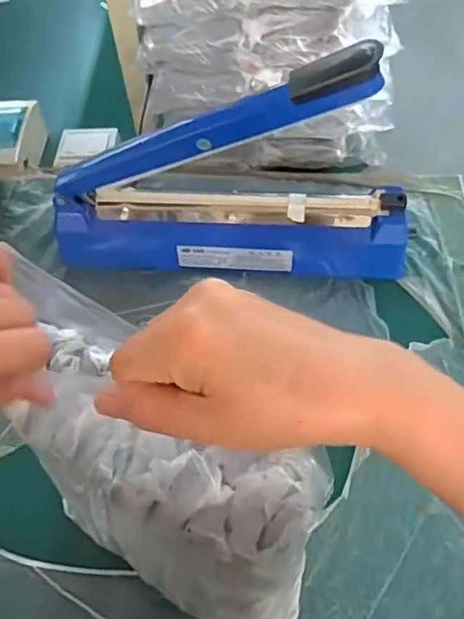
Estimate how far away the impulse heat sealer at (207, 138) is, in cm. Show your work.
Endpoints: (53, 193), (405, 195)
Physical span ≈ 35.8 cm
Span in the image = √((405 - 53)² + (195 - 193)²) = 352 px
Focal length ≈ 560 px
Distance from the camera = focal length × physical span / span in the image = 560 × 35.8 / 352 = 57.0 cm
